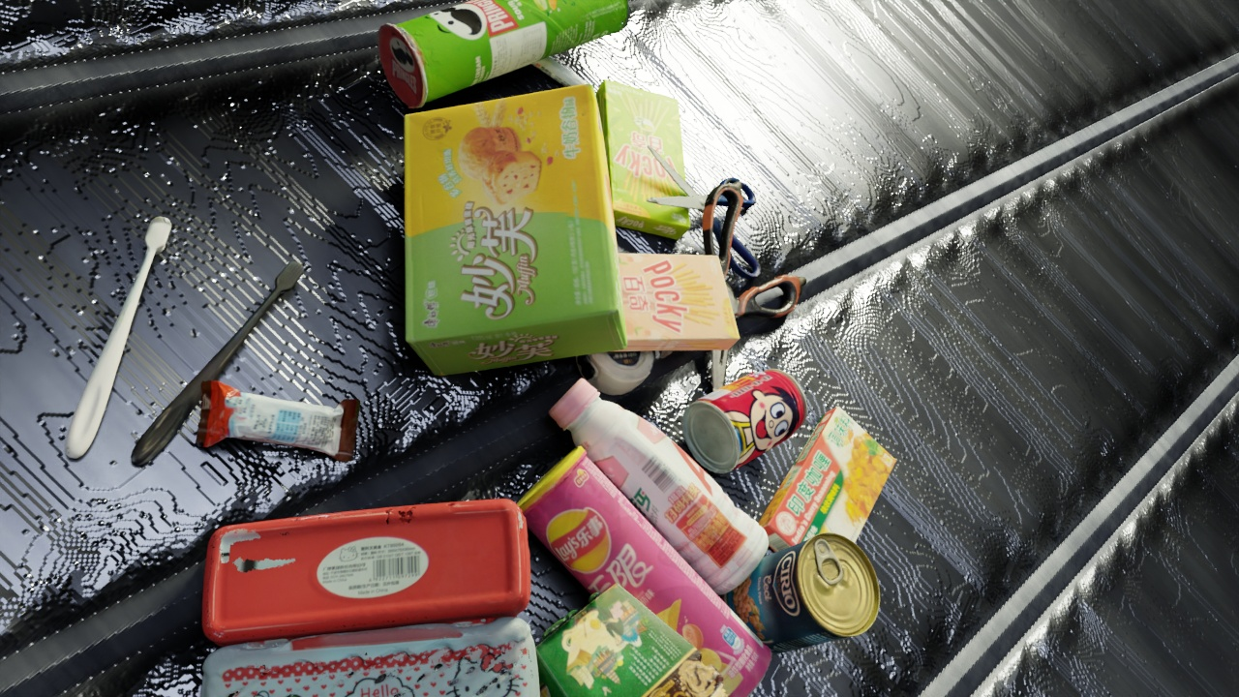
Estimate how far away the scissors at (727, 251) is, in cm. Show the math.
Edge pixels: (658, 196), (722, 386)
Actual span across the line of sight ≈ 18.7 cm
Apparent span = √((722 - 658)² + (386 - 196)²) = 200 px
Focal length ≈ 890 px
Distance = focal length × actual span / apparent span = 890 × 18.7 / 200 = 83.2 cm
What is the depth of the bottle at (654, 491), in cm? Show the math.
Edge pixels: (569, 388), (752, 571)
Actual span across the line of sight ≈ 20.4 cm
Apparent span = √((752 - 569)² + (571 - 388)²) = 259 px
Distance = focal length × actual span / apparent span = 890 × 20.4 / 259 = 70.1 cm
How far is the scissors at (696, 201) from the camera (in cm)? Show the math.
Edge pixels: (648, 146), (757, 277)
Actual span across the line of sight ≈ 16.6 cm
Apparent span = √((757 - 648)² + (277 - 146)²) = 170 px
Distance = focal length × actual span / apparent span = 890 × 16.6 / 170 = 86.9 cm
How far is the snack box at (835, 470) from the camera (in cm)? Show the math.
Edge pixels: (853, 419), (771, 550)
Actual span across the line of sight ≈ 13.9 cm
Apparent span = √((853 - 771)² + (550 - 419)²) = 155 px
Distance = focal length × actual span / apparent span = 890 × 13.9 / 155 = 79.8 cm
